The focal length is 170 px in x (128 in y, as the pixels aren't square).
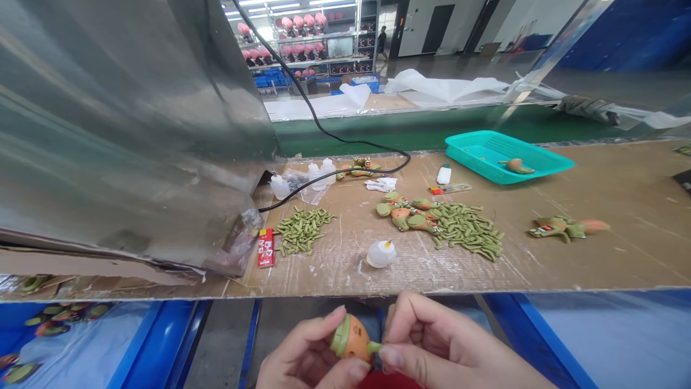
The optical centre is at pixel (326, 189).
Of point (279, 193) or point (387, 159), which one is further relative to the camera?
point (387, 159)

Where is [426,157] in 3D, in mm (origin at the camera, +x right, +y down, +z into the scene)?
(280, -121, 475)

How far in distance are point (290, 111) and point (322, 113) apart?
0.190m

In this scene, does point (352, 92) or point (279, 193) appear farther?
point (352, 92)

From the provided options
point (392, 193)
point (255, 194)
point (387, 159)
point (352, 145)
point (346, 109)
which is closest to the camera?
point (392, 193)

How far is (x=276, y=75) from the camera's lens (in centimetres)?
435.8

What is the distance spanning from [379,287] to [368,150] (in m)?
0.463

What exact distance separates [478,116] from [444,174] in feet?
2.660

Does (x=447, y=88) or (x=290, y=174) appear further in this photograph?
(x=447, y=88)

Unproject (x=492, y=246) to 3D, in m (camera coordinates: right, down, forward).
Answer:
(0.272, 0.123, 0.276)

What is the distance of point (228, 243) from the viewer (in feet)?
0.803

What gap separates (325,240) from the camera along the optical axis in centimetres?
31.1

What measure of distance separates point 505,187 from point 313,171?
431 mm

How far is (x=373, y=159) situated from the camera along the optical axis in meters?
0.487

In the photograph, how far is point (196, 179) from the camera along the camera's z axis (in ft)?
0.643

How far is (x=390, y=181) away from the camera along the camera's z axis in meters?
0.382

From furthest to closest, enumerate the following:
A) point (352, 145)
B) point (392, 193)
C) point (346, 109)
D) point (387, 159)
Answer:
1. point (346, 109)
2. point (352, 145)
3. point (387, 159)
4. point (392, 193)

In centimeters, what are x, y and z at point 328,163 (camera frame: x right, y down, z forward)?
(0.2, -7.8, 37.4)

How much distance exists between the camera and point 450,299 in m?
0.372

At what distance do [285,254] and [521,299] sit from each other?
0.439 m

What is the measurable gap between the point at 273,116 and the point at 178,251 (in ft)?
2.907

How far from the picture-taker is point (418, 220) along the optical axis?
11.91 inches

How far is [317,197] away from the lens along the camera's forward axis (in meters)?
0.391
